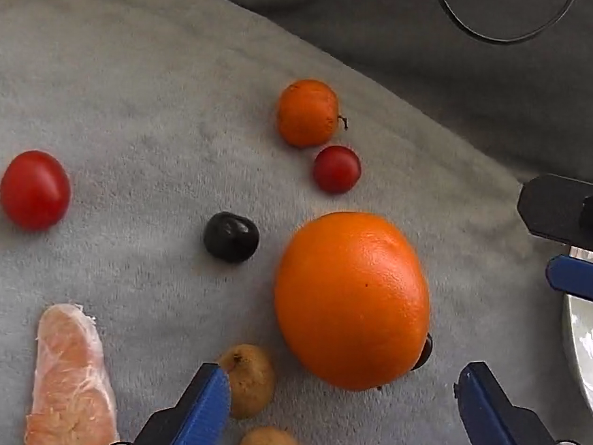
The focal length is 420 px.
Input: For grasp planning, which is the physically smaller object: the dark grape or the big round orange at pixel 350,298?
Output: dark grape
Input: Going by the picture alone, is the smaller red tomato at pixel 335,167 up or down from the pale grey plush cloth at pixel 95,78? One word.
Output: down
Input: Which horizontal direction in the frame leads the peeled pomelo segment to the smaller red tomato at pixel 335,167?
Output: right
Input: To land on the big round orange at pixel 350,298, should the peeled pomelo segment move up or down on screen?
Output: up
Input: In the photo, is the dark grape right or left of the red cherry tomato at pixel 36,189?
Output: right
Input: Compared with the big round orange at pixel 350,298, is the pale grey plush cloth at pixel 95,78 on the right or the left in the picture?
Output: left
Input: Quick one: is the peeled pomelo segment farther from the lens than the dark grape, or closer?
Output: closer
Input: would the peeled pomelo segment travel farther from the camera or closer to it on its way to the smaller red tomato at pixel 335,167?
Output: farther
